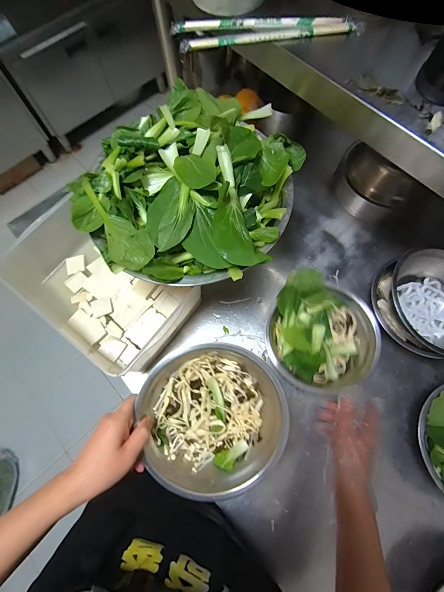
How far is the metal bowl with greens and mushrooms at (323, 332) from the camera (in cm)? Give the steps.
Edges: (276, 297), (377, 362)
True size ~ 21.7 cm
Size in the image = sqrt((377 - 276)**2 + (362 - 297)**2) = 120 px
Focal length ~ 280 px
Distance from the camera = focal length * true size / size in the image = 280 * 21.7 / 120 = 50.6 cm
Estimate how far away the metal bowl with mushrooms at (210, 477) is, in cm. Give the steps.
Edges: (215, 341), (215, 501)
True size ~ 21.3 cm
Size in the image = 501 - 341 = 160 px
Distance from the camera = focal length * true size / size in the image = 280 * 21.3 / 160 = 37.3 cm
